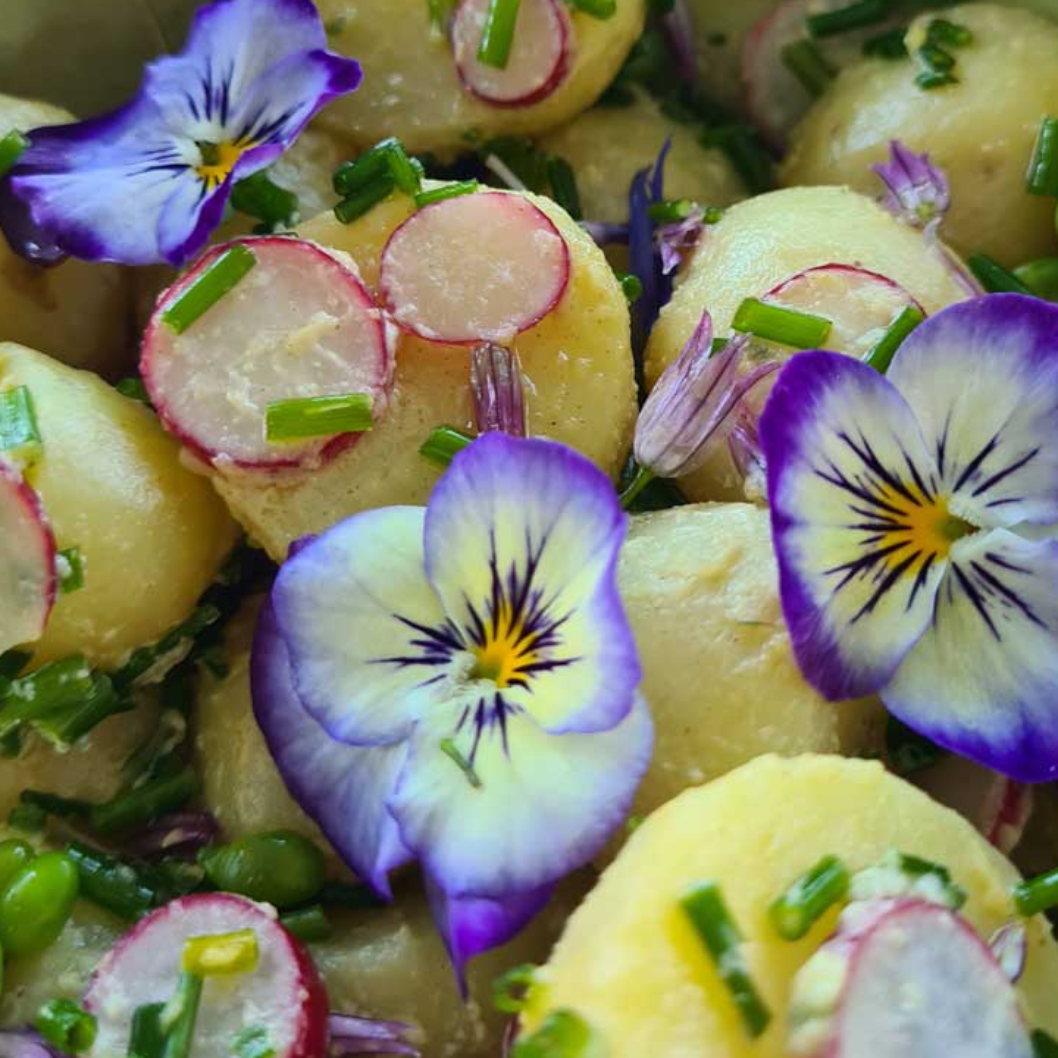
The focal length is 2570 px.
Input: Straight-line distance, the boiled potato located at column 441, row 391 to the spot at pixel column 676, row 1008? Say it as you would aloud.
Output: five centimetres
Input: Tell me the distance between the camera and the edible flower garnish located at column 462, row 684. Say it as you would aloud.
Output: seventeen centimetres
Input: Under 20 centimetres from the camera, the green chive piece located at column 726, row 952?
Output: yes
